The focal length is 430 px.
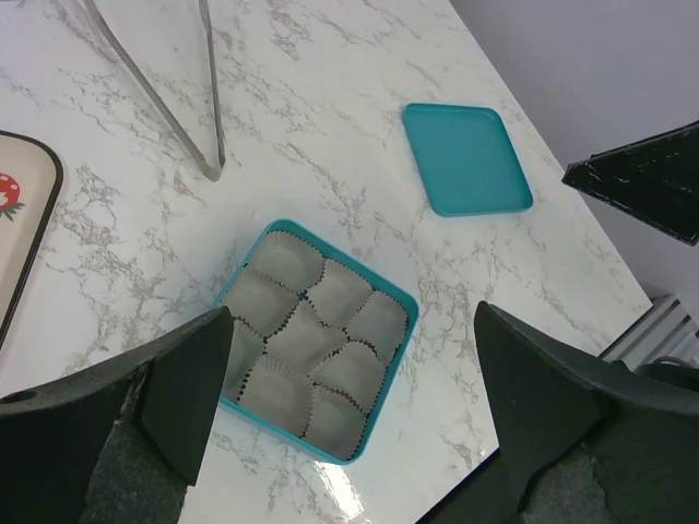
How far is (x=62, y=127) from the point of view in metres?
0.444

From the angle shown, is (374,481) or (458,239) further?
(458,239)

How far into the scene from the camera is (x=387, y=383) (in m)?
0.428

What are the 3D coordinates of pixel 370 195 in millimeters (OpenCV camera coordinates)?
(19, -88, 558)

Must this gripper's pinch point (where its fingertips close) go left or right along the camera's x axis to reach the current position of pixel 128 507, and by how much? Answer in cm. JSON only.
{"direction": "left", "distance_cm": 4.3}

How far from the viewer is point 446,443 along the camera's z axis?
0.476 meters

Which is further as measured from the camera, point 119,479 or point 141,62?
point 141,62

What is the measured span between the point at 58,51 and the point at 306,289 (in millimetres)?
385

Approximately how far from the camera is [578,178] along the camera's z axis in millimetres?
267

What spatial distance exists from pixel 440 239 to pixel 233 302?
291 mm

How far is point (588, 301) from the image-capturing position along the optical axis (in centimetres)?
63.8

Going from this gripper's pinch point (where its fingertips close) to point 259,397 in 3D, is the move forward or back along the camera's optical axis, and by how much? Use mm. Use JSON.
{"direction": "forward", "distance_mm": 244}

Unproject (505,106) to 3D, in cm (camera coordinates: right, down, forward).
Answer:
(25.6, -27.0, 73.1)

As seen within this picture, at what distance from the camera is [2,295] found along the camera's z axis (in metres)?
0.366

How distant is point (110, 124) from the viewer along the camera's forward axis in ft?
1.523

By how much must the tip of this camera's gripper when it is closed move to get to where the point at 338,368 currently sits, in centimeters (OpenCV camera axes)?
(-1.7, 8.8, 28.4)

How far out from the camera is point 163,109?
492 mm

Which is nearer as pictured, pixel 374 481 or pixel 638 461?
pixel 638 461

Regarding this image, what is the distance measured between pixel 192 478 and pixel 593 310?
2.154ft

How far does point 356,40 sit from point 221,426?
571 millimetres

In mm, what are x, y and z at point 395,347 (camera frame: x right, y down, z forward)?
(43, 90, 459)

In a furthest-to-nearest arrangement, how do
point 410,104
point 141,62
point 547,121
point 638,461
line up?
1. point 547,121
2. point 410,104
3. point 141,62
4. point 638,461

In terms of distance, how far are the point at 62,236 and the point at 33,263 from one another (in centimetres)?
3.5

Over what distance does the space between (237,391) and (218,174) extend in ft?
0.806

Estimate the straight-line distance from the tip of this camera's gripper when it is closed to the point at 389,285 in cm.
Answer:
31.2

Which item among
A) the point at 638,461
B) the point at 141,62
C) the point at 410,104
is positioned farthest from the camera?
the point at 410,104

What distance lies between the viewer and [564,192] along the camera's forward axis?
708 mm
